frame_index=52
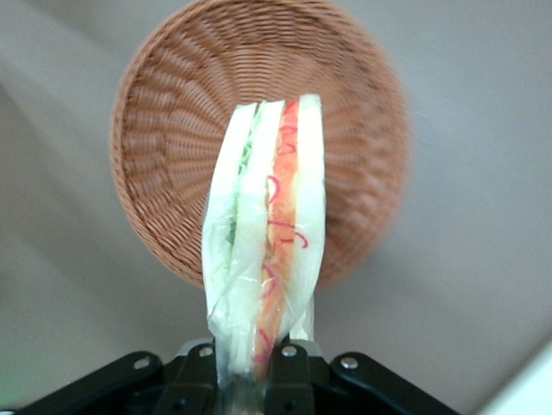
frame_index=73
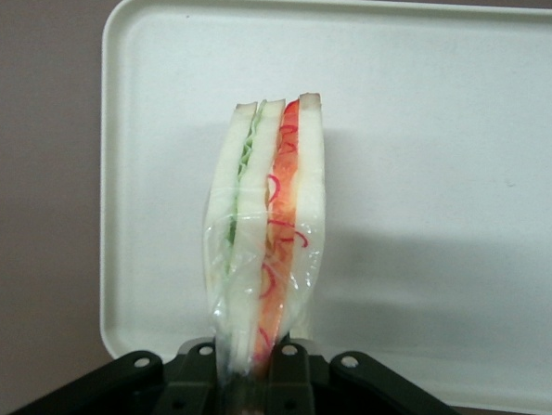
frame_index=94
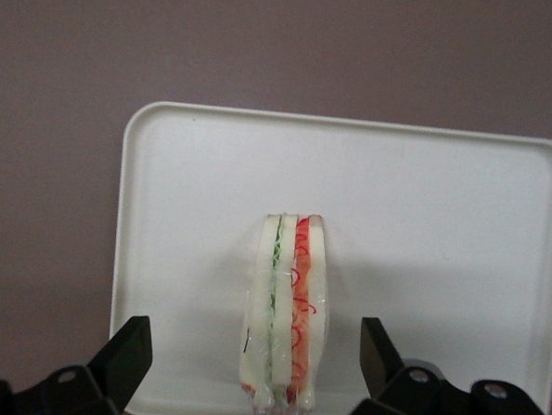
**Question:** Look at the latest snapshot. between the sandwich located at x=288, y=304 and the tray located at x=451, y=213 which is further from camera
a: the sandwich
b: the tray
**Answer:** b

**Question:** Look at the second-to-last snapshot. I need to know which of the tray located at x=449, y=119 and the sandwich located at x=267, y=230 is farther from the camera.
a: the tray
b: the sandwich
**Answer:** a

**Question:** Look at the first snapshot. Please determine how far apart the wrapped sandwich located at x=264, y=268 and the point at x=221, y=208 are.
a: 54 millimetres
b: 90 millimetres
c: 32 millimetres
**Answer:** c

